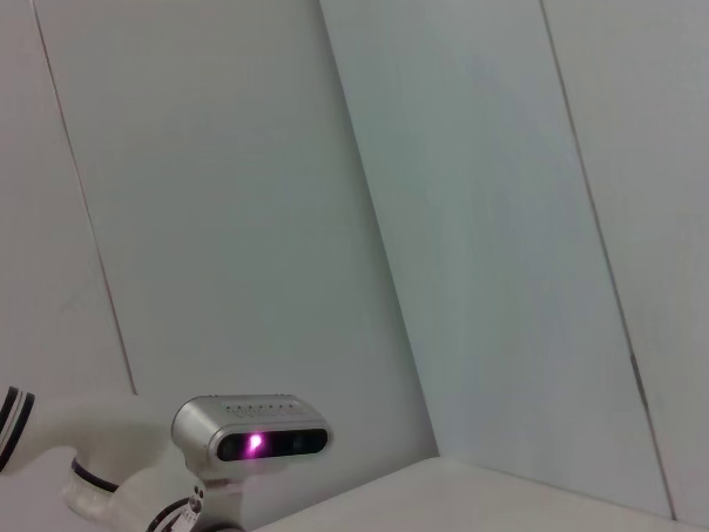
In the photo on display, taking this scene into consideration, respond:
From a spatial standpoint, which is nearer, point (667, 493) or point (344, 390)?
point (667, 493)

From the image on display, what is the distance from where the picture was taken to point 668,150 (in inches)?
21.33

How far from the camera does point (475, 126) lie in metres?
0.742

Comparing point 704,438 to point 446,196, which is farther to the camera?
point 446,196

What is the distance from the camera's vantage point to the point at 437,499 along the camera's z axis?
85.9cm

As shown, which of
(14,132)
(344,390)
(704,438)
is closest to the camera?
(704,438)

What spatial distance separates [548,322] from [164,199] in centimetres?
49.0

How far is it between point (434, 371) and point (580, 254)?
36.5 cm

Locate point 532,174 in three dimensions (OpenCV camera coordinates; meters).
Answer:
(0.171, -0.088, 0.685)

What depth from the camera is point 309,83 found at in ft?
3.228

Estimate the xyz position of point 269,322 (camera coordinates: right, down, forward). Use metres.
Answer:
(-0.114, 0.076, 0.955)

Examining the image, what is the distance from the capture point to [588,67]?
588 mm

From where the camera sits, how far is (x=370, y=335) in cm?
102.1

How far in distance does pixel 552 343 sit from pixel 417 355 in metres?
0.304

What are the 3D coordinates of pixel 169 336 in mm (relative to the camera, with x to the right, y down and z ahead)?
(-232, 89, 897)

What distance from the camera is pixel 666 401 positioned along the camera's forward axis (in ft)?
2.038

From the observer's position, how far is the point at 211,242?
924 mm

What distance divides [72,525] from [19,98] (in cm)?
49.8

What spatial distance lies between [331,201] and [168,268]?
0.245 metres

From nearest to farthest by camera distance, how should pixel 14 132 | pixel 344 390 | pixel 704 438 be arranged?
pixel 704 438 → pixel 14 132 → pixel 344 390

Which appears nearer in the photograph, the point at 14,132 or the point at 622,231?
the point at 622,231

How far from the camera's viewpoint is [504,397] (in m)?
0.843

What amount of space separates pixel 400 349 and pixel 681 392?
48.1cm
